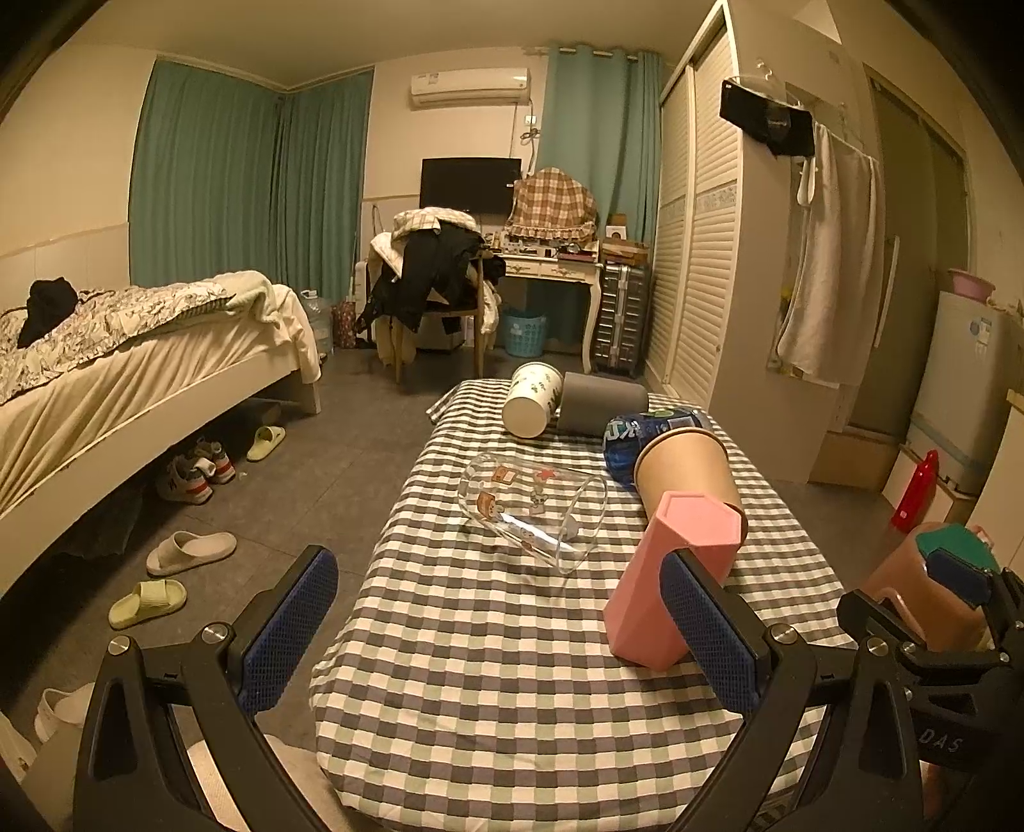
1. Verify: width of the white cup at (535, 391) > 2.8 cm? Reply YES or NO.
YES
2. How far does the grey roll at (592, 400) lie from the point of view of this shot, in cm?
43.4 cm
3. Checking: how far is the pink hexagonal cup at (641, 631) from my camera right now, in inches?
7.4 in
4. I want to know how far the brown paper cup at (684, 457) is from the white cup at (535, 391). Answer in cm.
19.9 cm
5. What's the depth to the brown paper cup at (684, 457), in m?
0.279 m
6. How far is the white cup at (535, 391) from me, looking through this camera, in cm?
43.6 cm
